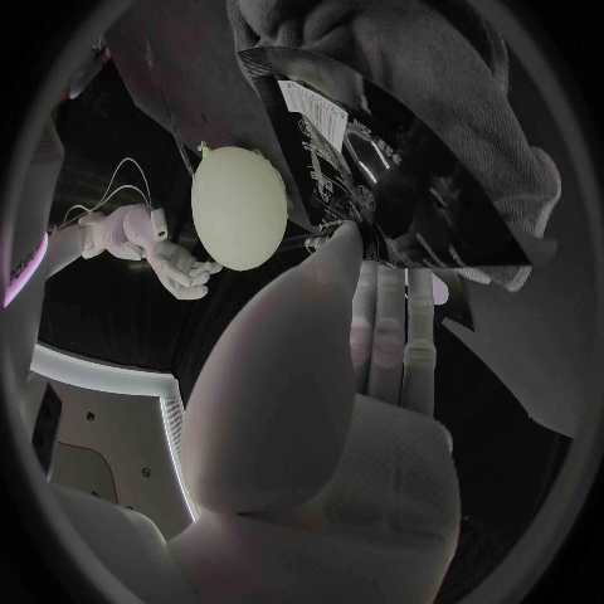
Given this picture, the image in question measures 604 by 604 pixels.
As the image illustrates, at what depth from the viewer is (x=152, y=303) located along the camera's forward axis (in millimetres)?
1015

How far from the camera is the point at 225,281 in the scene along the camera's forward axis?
111.1 centimetres

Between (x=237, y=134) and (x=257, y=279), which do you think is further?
(x=257, y=279)

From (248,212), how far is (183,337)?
1.493 m

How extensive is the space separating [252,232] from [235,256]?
1.65 inches

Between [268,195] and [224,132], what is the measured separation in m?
0.144

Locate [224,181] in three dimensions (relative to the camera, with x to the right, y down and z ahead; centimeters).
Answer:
(-11.1, -13.6, 20.3)

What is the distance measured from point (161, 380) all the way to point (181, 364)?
0.255 metres

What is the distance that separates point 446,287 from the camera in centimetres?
16.3

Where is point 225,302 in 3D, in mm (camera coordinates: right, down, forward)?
(-517, -1, 1070)

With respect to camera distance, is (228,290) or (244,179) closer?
(244,179)

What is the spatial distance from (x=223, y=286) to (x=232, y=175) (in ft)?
3.356

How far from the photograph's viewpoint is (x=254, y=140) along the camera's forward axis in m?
0.206

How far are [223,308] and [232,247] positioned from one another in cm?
93.6

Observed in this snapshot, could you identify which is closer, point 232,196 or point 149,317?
point 232,196

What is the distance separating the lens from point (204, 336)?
1.143 meters

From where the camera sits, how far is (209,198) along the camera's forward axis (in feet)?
0.674

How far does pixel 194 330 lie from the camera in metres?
1.239

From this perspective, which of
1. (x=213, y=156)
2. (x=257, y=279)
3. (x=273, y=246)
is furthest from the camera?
(x=257, y=279)

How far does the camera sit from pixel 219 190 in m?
0.205

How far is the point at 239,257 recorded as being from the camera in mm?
259

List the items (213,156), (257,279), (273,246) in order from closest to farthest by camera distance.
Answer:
(213,156) → (273,246) → (257,279)

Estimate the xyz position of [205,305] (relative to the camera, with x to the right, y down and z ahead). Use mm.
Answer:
(-761, 15, 1205)
